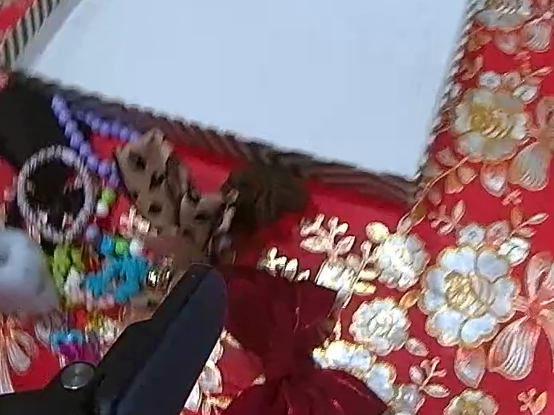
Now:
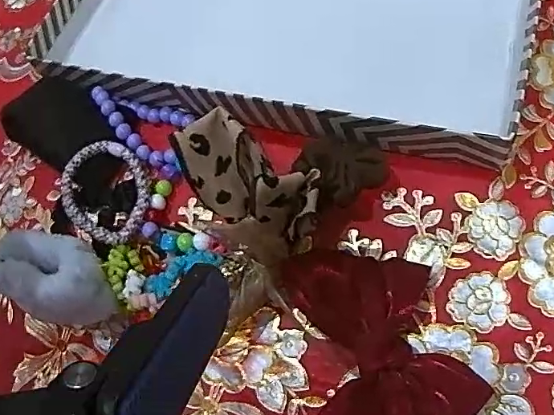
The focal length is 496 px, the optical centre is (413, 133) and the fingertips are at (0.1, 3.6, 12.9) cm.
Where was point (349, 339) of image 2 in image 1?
[260, 349]
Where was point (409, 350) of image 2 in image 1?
[313, 363]
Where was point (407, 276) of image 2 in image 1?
[315, 296]
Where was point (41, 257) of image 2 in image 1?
out of view
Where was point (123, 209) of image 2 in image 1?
[70, 211]
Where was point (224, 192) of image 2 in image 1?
[155, 205]
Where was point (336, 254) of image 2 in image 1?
[254, 271]
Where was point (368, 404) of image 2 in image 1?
[272, 408]
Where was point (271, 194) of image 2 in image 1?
[193, 211]
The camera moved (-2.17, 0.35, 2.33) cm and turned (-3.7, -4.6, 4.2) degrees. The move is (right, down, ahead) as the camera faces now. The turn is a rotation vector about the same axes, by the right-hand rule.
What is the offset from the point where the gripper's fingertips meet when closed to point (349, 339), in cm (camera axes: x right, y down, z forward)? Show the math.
Same point in image 1: (260, 349)
Lens distortion: too large to triangulate
Estimated depth ≈ 19.7 cm
Right of the camera ≈ -2.7 cm
Down from the camera ≈ 8.8 cm
Offset = (right, down, depth) - fingertips = (-2.7, 8.8, 19.7) - (0.1, 3.6, 12.9) = (-2.8, 5.2, 6.8) cm
Between the fingers? no
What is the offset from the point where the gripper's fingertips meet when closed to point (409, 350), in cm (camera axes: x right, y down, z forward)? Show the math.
Same point in image 1: (313, 363)
Lens distortion: too large to triangulate
Estimated depth ≈ 20.5 cm
Right of the camera ≈ -0.2 cm
Down from the camera ≈ 9.6 cm
Offset = (right, down, depth) - fingertips = (-0.2, 9.6, 20.5) - (0.1, 3.6, 12.9) = (-0.3, 6.0, 7.6) cm
Between the fingers? no
